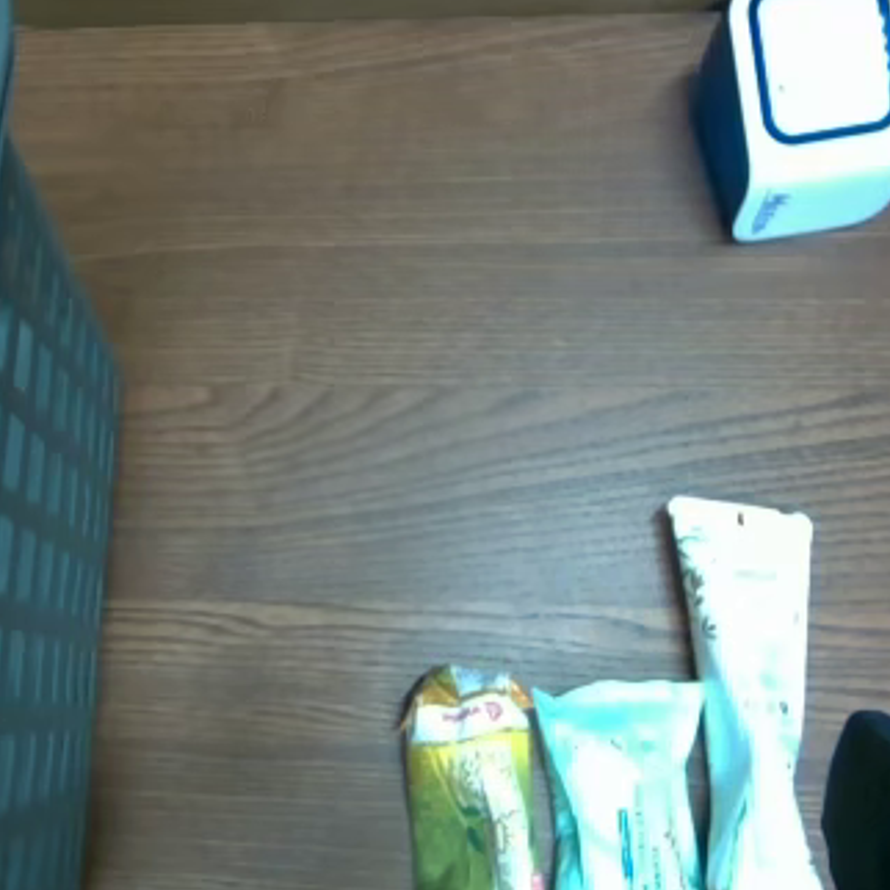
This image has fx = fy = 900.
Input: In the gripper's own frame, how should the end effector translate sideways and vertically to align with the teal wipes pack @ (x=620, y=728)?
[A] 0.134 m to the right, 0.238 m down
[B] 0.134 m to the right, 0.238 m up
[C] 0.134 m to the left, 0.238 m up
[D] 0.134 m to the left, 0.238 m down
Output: A
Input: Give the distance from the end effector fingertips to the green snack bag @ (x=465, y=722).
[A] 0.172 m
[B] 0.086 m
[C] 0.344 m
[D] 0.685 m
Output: C
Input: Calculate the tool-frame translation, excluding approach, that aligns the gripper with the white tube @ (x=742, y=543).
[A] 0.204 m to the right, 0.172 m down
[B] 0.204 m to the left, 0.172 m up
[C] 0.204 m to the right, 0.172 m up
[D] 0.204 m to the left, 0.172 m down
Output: A
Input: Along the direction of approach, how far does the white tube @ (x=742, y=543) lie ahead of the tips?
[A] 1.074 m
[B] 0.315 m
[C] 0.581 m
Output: B
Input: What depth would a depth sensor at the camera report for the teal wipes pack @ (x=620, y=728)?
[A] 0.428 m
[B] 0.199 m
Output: A
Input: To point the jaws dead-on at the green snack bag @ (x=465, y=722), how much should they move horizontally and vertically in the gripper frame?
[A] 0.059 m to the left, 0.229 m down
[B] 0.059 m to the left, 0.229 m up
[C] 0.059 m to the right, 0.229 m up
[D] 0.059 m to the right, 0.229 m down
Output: D
